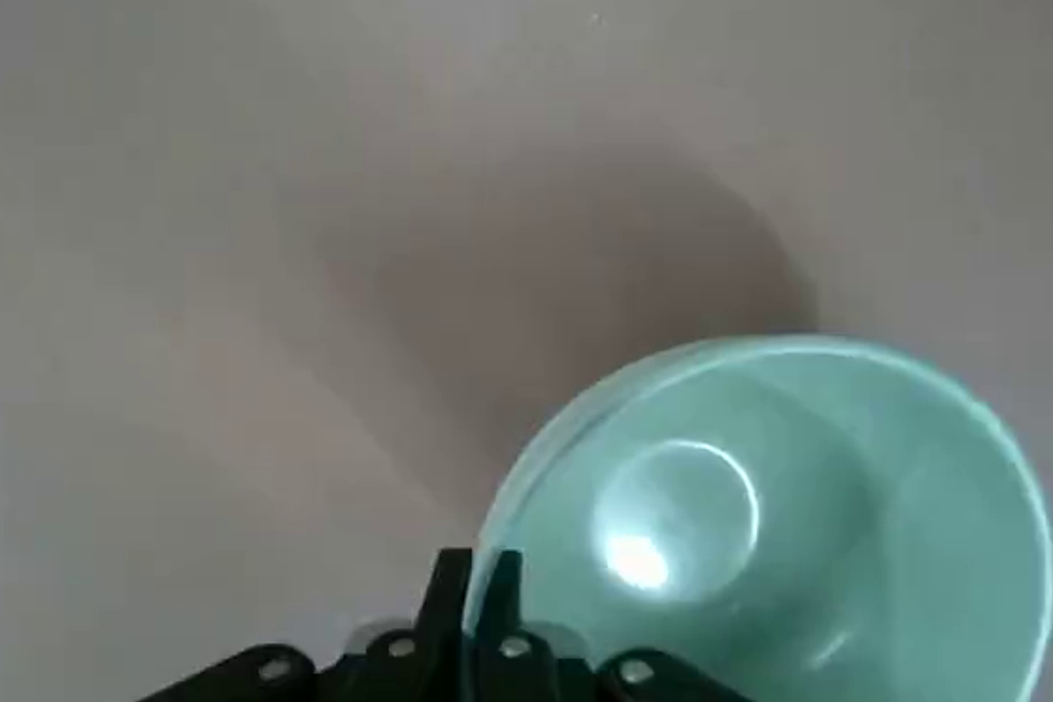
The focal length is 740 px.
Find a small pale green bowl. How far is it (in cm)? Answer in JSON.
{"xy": [804, 516], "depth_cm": 17.4}
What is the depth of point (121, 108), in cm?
19.1
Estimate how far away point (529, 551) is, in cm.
17.2
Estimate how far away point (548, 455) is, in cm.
14.0
